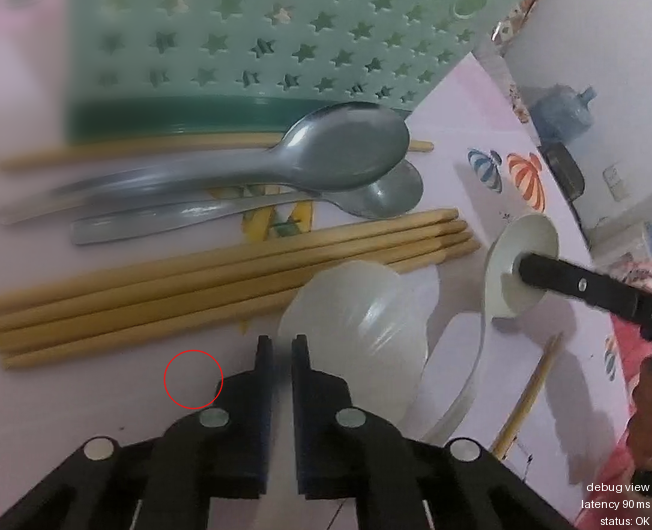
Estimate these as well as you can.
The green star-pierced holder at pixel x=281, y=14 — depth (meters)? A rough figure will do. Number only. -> 0.11
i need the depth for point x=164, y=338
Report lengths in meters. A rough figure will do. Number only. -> 0.13
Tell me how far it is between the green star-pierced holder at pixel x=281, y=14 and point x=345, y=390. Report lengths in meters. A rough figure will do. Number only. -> 0.12
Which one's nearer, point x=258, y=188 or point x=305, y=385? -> point x=305, y=385
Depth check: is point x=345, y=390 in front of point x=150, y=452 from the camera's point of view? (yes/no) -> No.
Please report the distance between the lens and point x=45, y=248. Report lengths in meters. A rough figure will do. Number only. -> 0.11
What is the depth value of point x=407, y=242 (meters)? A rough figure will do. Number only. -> 0.20
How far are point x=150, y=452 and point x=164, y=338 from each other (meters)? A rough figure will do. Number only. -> 0.07
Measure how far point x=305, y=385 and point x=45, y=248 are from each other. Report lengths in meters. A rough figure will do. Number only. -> 0.11
